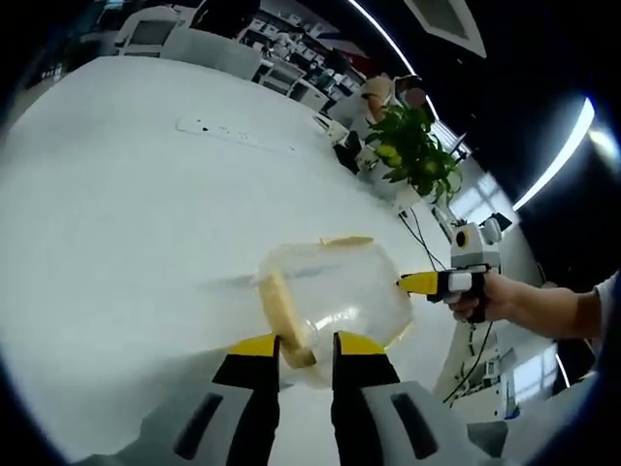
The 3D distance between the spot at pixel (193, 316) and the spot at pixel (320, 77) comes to 4574 mm.
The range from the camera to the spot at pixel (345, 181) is 532 mm.
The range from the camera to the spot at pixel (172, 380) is 100 mm.
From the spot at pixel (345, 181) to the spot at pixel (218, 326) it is 483 mm.
